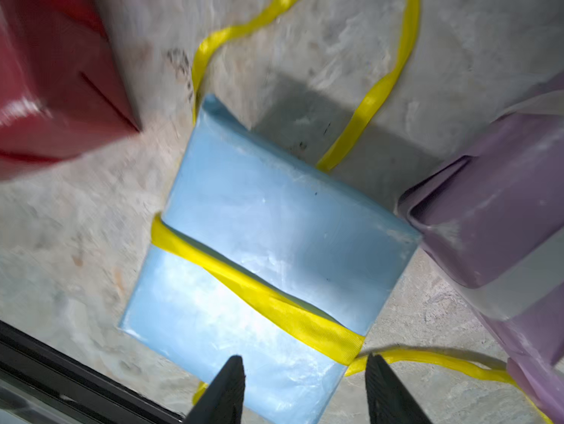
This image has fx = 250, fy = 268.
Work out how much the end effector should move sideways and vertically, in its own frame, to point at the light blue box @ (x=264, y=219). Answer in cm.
It's 2.0 cm left and 3.0 cm up in the gripper's frame.
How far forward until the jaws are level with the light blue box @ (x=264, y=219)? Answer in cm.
About 5.9 cm.
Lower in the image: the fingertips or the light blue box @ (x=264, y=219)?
In the image, the fingertips appear lower than the light blue box @ (x=264, y=219).
